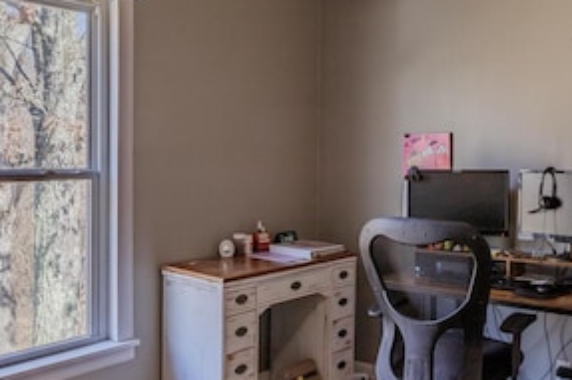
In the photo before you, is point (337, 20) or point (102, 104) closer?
point (102, 104)

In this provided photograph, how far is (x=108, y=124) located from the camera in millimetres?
2954

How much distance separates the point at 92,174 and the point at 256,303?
0.94 meters

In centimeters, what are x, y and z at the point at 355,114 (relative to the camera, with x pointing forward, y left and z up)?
(367, -43, 46)

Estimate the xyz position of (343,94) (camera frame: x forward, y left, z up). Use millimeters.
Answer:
(3732, -366, 588)

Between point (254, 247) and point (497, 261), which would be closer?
point (497, 261)

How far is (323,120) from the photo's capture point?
152 inches

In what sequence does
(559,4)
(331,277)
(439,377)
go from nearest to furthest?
1. (439,377)
2. (559,4)
3. (331,277)

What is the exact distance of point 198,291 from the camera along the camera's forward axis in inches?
116

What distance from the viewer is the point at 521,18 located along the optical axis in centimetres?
289

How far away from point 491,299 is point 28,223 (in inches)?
77.1

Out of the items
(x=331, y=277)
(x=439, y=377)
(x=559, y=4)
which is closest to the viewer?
(x=439, y=377)

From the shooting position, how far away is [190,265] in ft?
10.2

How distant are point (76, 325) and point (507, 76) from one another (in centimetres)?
235

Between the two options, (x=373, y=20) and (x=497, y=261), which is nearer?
(x=497, y=261)

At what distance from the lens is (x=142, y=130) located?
3028 millimetres

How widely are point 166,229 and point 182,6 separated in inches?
43.4

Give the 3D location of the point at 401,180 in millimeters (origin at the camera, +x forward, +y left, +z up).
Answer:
(3437, -667, 58)

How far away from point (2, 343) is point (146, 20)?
152 cm

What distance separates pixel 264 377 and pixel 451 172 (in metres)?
1.56

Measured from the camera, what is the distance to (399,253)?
3.53 m

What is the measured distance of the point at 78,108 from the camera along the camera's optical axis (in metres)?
2.93

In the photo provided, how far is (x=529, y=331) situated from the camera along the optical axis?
291 centimetres
